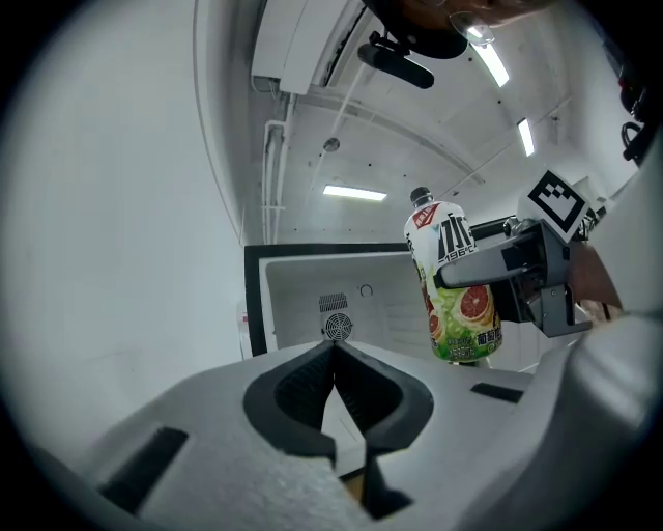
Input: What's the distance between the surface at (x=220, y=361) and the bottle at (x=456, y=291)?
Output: Roughly 135.7 centimetres.
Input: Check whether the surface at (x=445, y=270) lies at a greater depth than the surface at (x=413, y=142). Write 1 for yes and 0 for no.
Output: 0
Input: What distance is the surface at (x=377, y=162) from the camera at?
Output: Around 269.3 centimetres.
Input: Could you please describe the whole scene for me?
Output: This is a wide, fisheye view of a white room with bright ceiling lights and pipes, with open black jaws in the foreground. On the right, a separate grey gripper holds a bottle with a colourful fruit label, next to a white open compartment with a dark rim. Part of a person wearing glasses can be seen at the top edge.
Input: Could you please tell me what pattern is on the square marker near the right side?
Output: It has a blocky black-and-white pattern.
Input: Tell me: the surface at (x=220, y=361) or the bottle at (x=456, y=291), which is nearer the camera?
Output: The bottle at (x=456, y=291).
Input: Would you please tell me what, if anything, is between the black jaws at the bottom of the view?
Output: Those jaws are open and do not appear to be holding anything.
